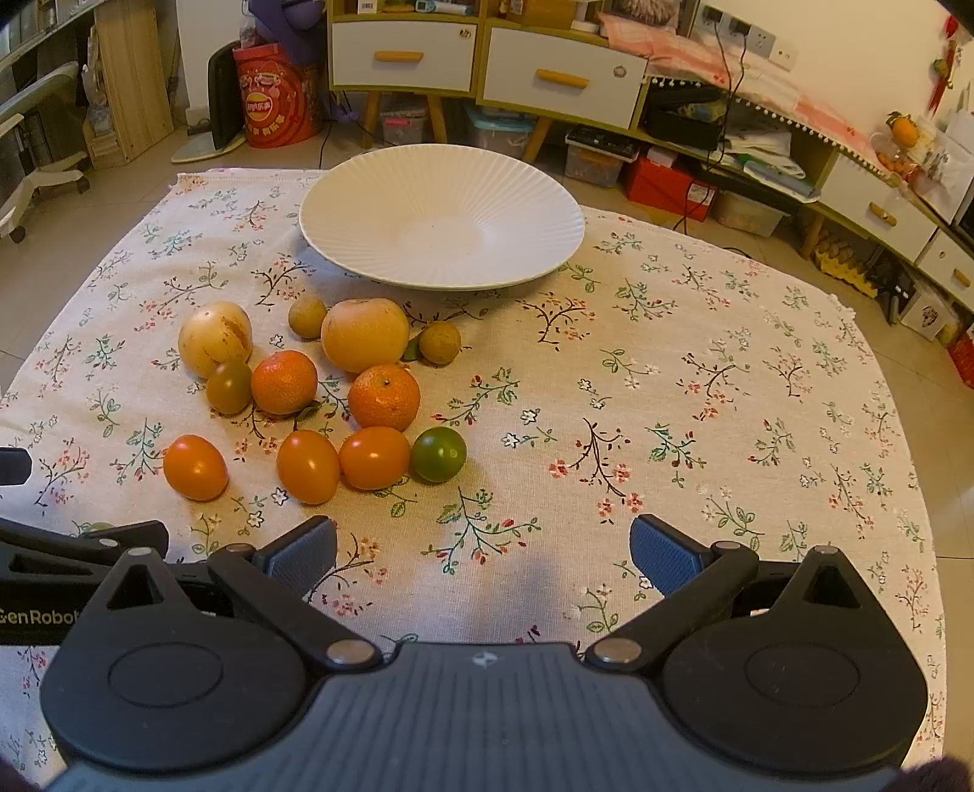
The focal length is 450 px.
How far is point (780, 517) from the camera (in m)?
0.23
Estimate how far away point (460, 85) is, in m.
0.88
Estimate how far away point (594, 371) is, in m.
0.28
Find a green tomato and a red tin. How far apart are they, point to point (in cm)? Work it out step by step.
Green tomato: pixel (439, 454), depth ≈ 22.0 cm
Red tin: pixel (274, 101), depth ≈ 97.1 cm
Difference in the image plane ≈ 108.6 cm
Depth difference = 97.1 - 22.0 = 75.1 cm
Straight-line distance = √(difference in the image plane² + depth difference²) = √(108.6² + 75.1²) = 132.0 cm
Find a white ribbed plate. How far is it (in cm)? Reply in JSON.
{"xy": [366, 201], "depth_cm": 33.2}
